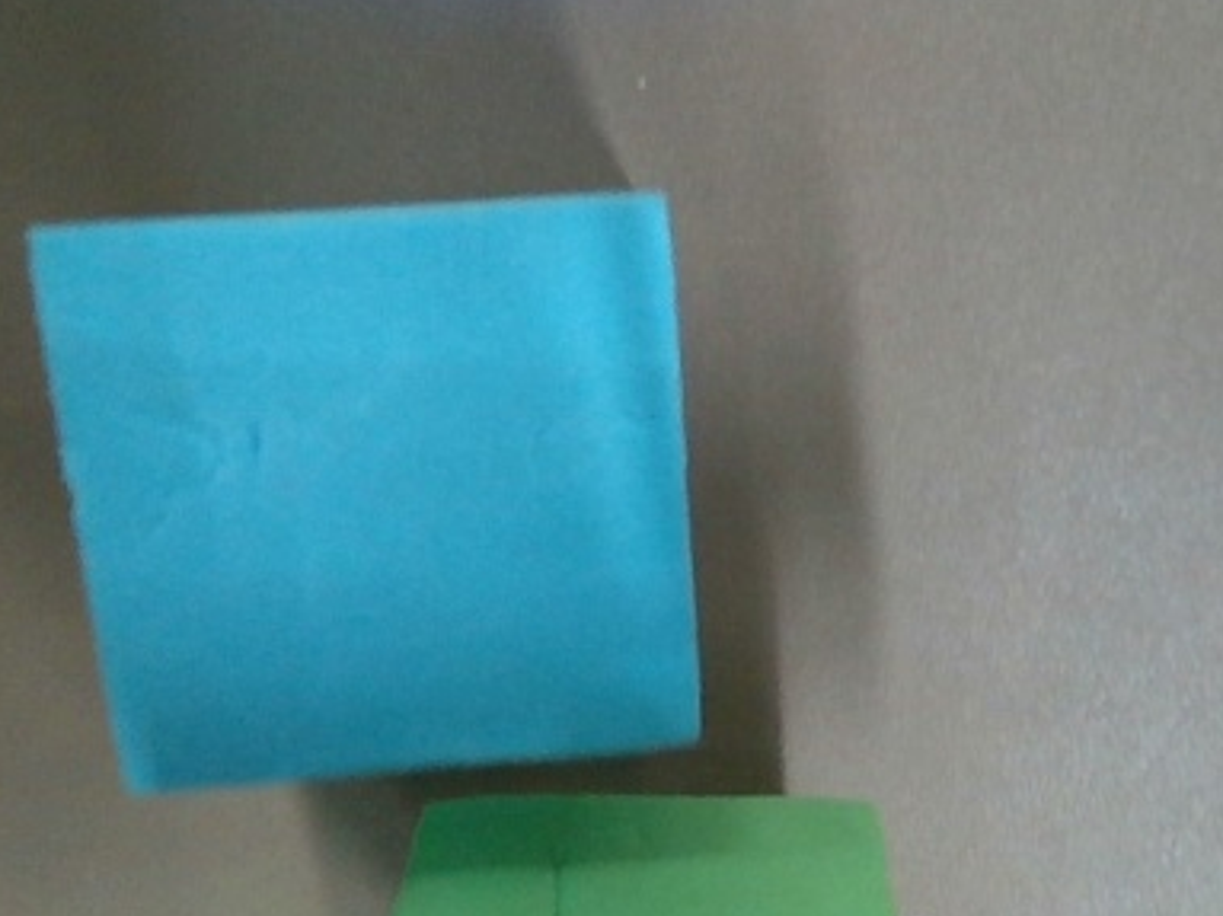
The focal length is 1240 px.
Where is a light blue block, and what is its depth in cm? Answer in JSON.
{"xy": [381, 470], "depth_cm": 12.3}
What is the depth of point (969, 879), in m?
0.205
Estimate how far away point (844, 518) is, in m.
0.190
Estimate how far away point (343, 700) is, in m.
0.128
